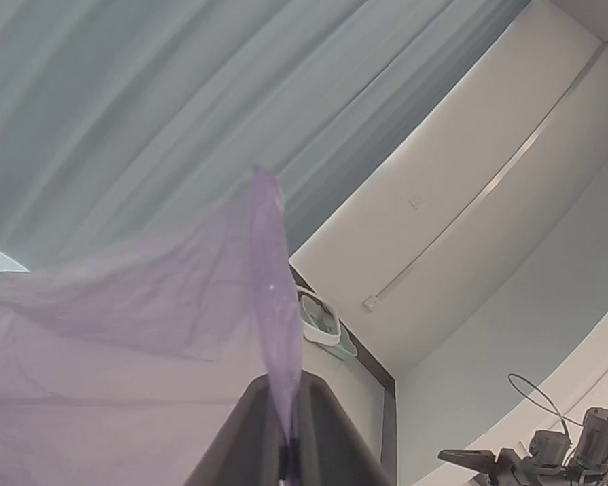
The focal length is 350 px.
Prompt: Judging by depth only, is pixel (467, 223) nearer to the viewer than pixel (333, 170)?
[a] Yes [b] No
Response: [b] No

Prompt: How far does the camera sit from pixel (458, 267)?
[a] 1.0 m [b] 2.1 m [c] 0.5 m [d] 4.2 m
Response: [b] 2.1 m

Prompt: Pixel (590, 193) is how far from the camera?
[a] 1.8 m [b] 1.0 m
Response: [a] 1.8 m

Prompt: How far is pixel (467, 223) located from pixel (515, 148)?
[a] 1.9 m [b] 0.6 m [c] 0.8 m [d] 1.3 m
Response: [b] 0.6 m

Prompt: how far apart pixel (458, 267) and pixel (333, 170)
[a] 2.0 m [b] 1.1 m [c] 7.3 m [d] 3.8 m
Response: [b] 1.1 m

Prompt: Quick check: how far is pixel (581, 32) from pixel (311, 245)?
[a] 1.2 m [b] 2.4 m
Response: [b] 2.4 m

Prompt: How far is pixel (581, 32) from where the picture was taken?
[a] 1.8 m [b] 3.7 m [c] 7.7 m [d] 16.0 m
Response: [a] 1.8 m

